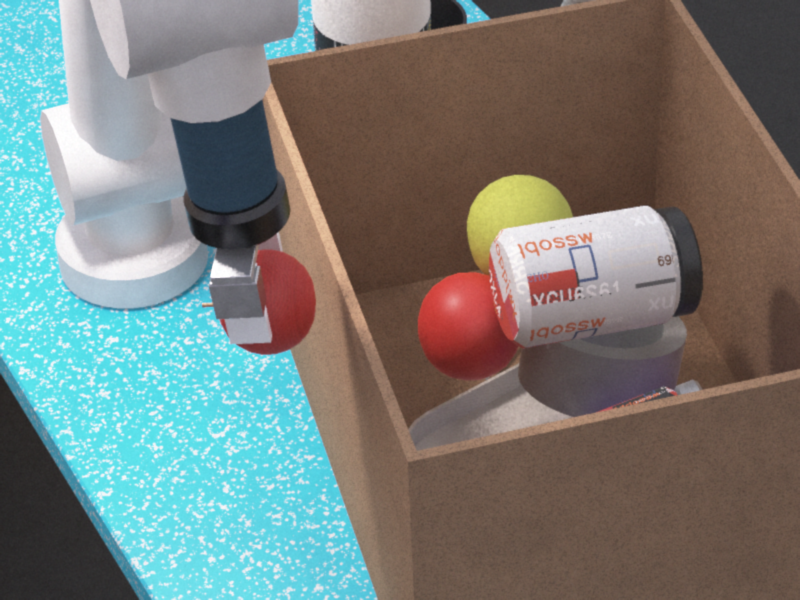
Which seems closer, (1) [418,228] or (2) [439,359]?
(2) [439,359]

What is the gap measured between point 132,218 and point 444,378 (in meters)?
0.258

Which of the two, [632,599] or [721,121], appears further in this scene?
[721,121]

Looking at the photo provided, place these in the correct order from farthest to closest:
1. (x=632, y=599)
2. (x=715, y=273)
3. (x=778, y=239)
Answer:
(x=715, y=273) → (x=778, y=239) → (x=632, y=599)

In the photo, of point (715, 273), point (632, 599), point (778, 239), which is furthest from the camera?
point (715, 273)

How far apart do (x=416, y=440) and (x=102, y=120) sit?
31.2 cm

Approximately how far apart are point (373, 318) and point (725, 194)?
28.2cm

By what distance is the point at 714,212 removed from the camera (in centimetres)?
159.1

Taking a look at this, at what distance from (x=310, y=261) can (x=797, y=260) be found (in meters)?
0.309

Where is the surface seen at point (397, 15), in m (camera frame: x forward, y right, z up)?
(1.666, -0.002, 0.206)

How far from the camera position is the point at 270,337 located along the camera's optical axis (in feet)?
4.349

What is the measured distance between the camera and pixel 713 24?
357.2cm

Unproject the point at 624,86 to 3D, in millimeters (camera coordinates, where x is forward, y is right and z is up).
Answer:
(1644, 161, 153)

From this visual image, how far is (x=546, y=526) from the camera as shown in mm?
1324

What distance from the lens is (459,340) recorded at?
4.807ft

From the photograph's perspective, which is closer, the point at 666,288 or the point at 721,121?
the point at 666,288

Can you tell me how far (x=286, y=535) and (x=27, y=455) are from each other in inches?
56.31

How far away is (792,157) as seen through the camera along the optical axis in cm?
330.9

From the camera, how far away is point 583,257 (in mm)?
1410

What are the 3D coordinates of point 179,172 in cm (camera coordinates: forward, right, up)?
(165.1, -15.8, 9.2)

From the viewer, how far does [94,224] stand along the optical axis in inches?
66.38

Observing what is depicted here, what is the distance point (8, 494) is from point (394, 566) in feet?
5.067

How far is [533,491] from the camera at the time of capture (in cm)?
130.2
